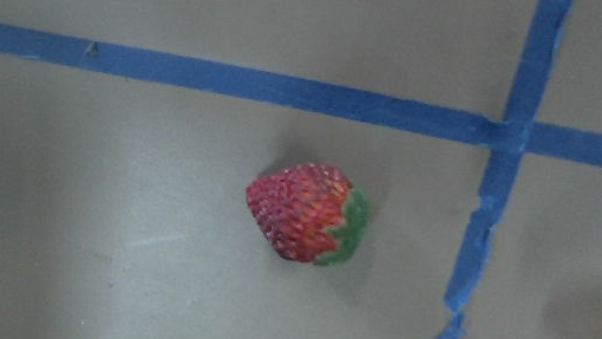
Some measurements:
What's the minimum gripper opening that fits around the strawberry at pixel (309,212)?
0.032 meters.

What's the distance to the strawberry at pixel (309,212) from the camera position?
0.158 meters.

